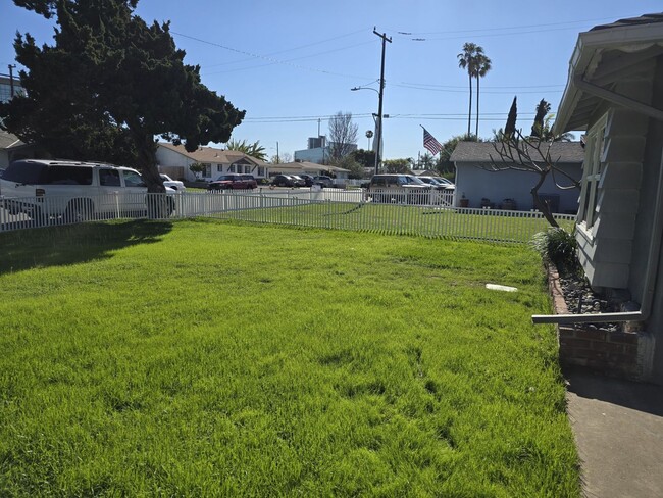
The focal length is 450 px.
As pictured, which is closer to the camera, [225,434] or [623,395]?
[225,434]

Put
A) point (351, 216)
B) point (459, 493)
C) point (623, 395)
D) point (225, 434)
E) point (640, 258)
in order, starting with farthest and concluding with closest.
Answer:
1. point (351, 216)
2. point (640, 258)
3. point (623, 395)
4. point (225, 434)
5. point (459, 493)

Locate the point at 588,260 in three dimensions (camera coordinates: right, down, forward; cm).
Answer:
(322, 15, 559)

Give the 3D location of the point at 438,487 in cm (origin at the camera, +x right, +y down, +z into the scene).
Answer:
(57, 126, 237)

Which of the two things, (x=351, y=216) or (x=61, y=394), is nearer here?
(x=61, y=394)

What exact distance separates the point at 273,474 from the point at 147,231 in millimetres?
11707

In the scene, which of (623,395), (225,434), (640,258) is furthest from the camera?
(640,258)

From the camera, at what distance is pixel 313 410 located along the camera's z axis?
3.07 meters

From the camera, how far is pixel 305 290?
6.24m

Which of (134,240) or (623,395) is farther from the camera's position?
(134,240)

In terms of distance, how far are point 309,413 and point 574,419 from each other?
1852 mm

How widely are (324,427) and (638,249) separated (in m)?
3.74

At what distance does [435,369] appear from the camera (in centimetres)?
371

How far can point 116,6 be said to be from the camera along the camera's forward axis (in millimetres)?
15891

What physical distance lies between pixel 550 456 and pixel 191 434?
85.4 inches

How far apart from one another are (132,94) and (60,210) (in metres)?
4.12

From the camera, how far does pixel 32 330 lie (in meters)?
4.58

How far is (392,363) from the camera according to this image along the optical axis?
3.81m

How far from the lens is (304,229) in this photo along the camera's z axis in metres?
13.6

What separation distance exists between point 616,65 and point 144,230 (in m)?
12.1

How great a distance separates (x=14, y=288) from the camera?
6375 mm

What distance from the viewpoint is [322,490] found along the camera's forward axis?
2346mm

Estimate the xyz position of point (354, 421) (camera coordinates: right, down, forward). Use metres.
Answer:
(0.15, 1.14, 2.93)
